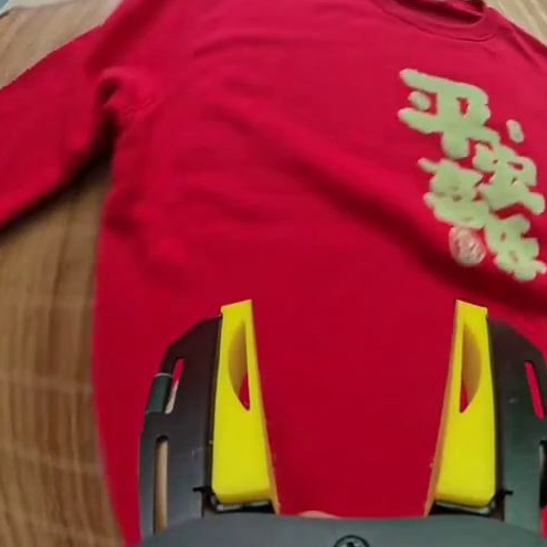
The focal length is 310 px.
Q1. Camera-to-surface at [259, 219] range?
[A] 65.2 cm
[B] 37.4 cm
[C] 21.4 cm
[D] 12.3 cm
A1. [C]

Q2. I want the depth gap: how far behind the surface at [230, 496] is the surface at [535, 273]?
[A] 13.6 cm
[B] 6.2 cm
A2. [A]

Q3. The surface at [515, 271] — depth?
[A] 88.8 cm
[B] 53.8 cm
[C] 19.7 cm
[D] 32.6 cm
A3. [C]

